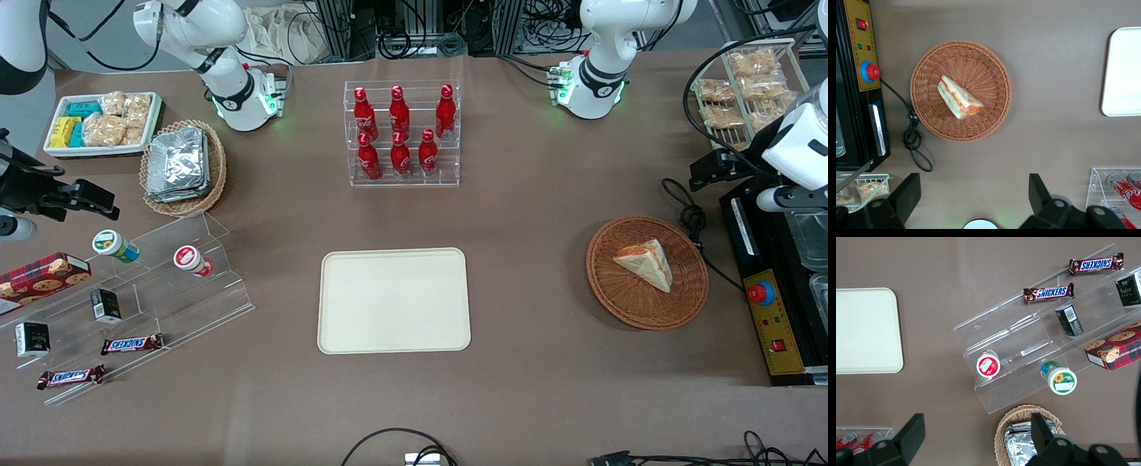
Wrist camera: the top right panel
> Shift needed to aim at the basket at pixel (993,72), excluding any forward motion? A rough figure will do. Reply in plain English.
The end effector points straight at the basket at pixel (993,72) after shifting 1 in right and 5 in up.
> Please find the distance between the sandwich at pixel (959,98) and the gripper's fingertips. A rough figure will do. Reply in plain English.
The distance from the fingertips to the sandwich at pixel (959,98) is 13 in.
> How far ahead of your fingertips is the basket at pixel (993,72), counting only the way the gripper faces? A rough figure will do. Reply in plain English.
Along the gripper's pointing direction, the basket at pixel (993,72) lies ahead of the fingertips by 16 in.
